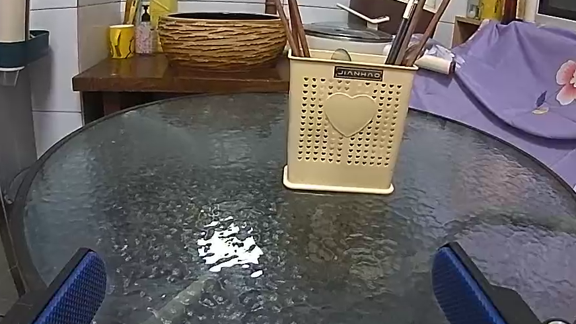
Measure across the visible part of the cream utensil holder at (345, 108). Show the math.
True span ≈ 13.2 cm
Edge pixels: (289, 119), (404, 124)
Apparent span = √((404 − 289)² + (124 − 119)²) = 115 px
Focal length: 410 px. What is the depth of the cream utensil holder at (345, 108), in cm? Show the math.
Depth = focal length × true span ÷ apparent span = 410 × 13.2 ÷ 115 = 47.1 cm
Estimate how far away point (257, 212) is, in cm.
42.4
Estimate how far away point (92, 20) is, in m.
1.10
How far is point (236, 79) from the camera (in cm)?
102.0
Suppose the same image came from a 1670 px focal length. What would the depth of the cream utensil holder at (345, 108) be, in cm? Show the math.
Depth = focal length × true span ÷ apparent span = 1670 × 13.2 ÷ 115 = 191.7 cm
